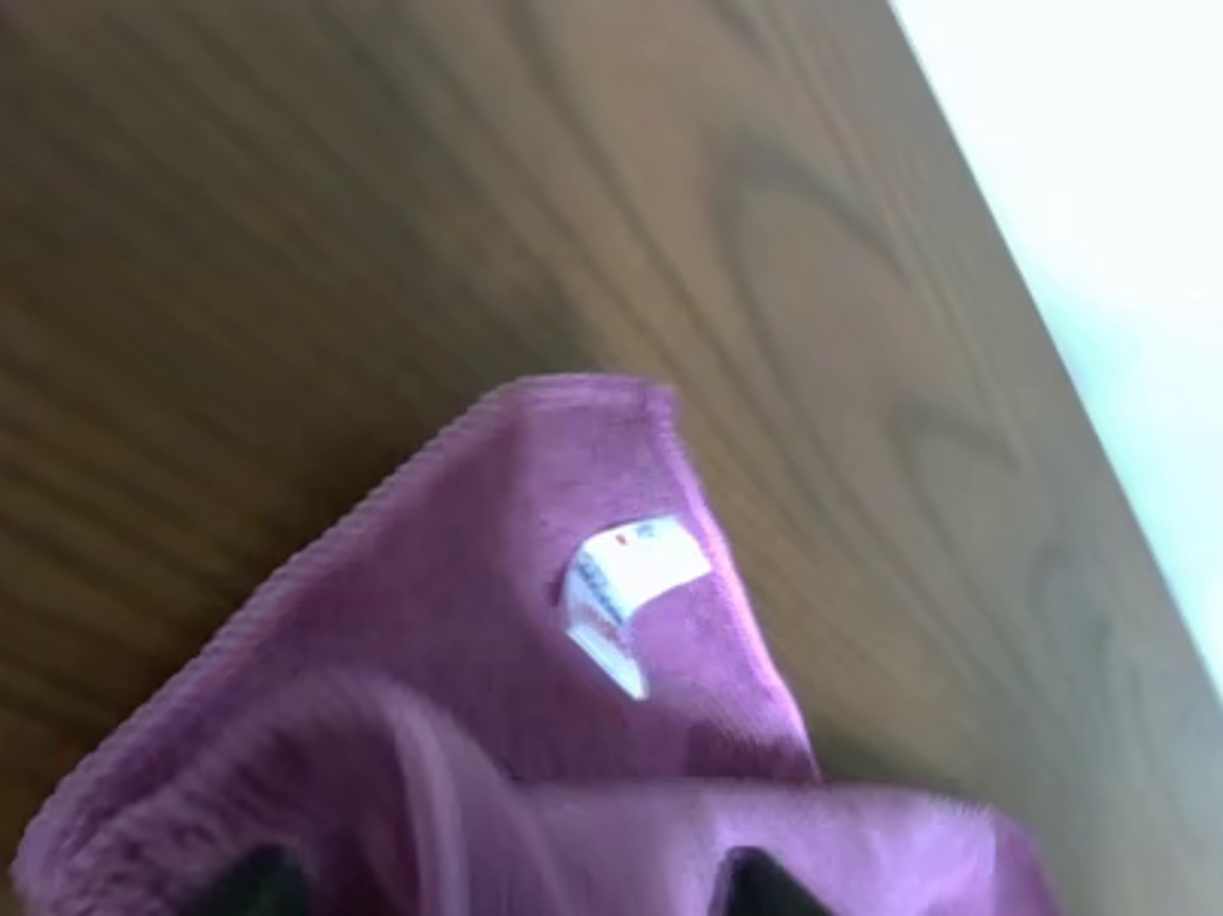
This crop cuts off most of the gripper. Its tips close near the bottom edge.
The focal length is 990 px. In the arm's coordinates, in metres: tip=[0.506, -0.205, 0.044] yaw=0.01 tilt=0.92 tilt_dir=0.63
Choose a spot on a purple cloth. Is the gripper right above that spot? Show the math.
Purple cloth: at (392, 729)
Spot straight below the gripper: (288, 833)
Offset right in the image ≈ 0.010 m
Offset up in the image ≈ 0.012 m
Image right, in the arm's axes = (cos(yaw), sin(yaw)) = (cos(0.01), sin(0.01)) = (1.000, 0.010)
Image up, in the arm's axes = (-sin(yaw), cos(yaw)) = (-0.010, 1.000)
Move = offset right * image right + offset up * image up = 0.010 * (1.000, 0.010) + 0.012 * (-0.010, 1.000) = (0.010, 0.012) m
Target = tip + move = (0.506, -0.205) + (0.010, 0.012) = (0.516, -0.193) m
Distance to move = sqrt(0.010^2 + 0.012^2) = 0.016 m
Lined up (within 0.02 m)? 0.016 < 0.02, so yes
